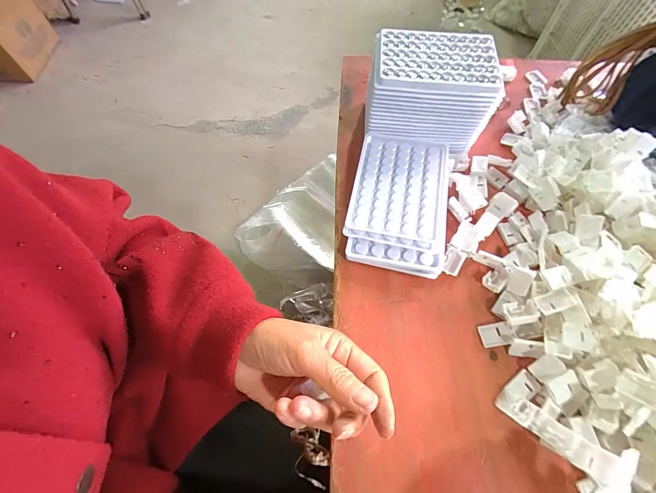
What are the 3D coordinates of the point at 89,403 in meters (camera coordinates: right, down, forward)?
(-0.171, 0.113, 0.226)

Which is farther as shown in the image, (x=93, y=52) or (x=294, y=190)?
(x=93, y=52)

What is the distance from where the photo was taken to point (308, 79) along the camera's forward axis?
1.19 meters

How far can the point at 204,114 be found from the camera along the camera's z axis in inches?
45.28

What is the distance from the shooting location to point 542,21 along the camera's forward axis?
133.7cm

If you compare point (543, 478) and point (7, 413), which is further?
point (543, 478)

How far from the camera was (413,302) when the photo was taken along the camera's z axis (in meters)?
0.31

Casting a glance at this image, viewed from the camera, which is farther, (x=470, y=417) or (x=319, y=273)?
(x=319, y=273)

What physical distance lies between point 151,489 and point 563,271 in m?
0.43

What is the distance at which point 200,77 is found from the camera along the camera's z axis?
1155 mm

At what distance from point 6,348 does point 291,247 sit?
1.888 feet

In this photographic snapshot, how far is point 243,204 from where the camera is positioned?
966mm

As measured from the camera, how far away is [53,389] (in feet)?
0.65

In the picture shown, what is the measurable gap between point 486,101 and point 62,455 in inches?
17.53

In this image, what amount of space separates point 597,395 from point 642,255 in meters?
0.14

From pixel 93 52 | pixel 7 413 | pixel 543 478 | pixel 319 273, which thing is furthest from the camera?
pixel 93 52

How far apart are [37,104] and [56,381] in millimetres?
1347

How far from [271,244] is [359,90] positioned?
0.42 m

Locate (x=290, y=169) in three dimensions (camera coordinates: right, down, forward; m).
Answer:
(-0.122, -0.251, 1.025)

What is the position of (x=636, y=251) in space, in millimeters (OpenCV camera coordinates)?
(283, 4, 288)

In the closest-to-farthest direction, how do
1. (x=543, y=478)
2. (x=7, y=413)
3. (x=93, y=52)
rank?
(x=7, y=413)
(x=543, y=478)
(x=93, y=52)

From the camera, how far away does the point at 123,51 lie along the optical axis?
1167mm

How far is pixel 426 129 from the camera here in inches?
13.91
